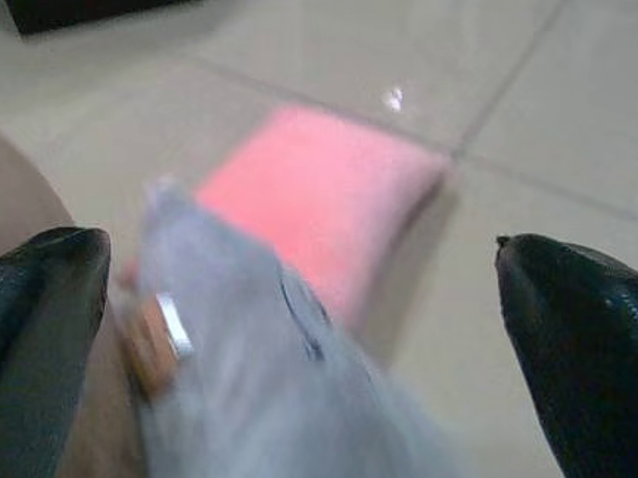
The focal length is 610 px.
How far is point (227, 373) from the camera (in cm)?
29.2
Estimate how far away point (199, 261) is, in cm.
33.0
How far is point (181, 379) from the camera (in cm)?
28.6
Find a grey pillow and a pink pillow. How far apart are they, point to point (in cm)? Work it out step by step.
Grey pillow: pixel (285, 443), depth ≈ 27.8 cm
Pink pillow: pixel (320, 185), depth ≈ 67.1 cm
Difference across the image ≈ 13.8 cm
Depth difference = 67.1 - 27.8 = 39.3 cm
Straight-line distance = √(difference across the image² + depth difference²) = √(13.8² + 39.3²) = 41.7 cm
